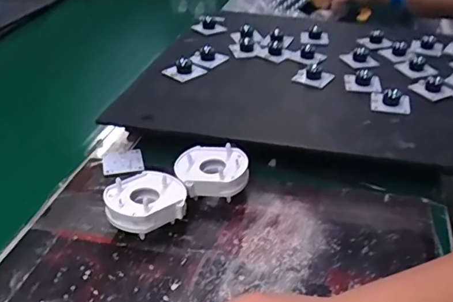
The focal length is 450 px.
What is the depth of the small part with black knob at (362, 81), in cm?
58.1
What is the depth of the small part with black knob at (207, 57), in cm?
63.0
